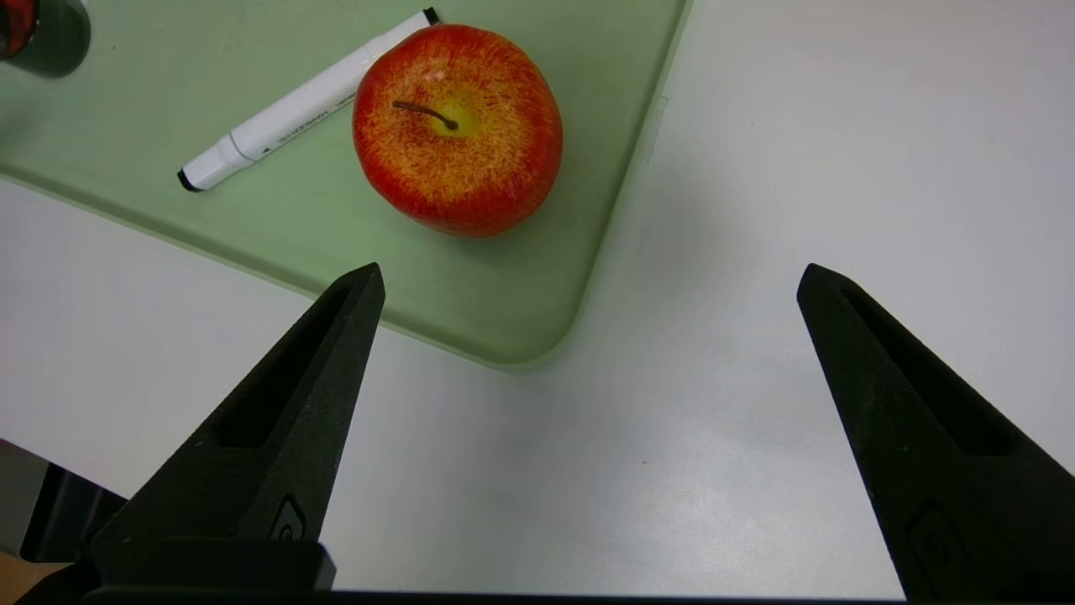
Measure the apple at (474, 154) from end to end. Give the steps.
Actual size ~ 7.5 cm
Edges: (396, 45), (521, 220)
Size in pixels = sqrt((521 - 396)**2 + (220 - 45)**2) = 215 px
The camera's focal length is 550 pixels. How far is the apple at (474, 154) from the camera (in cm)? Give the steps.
Depth = focal length * actual size / size in pixels = 550 * 7.5 / 215 = 19.2 cm
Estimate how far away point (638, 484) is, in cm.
24.5
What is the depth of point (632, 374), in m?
0.25
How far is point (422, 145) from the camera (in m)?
0.19
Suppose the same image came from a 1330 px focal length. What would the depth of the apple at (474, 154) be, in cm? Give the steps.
Depth = focal length * actual size / size in pixels = 1330 * 7.5 / 215 = 46.4 cm
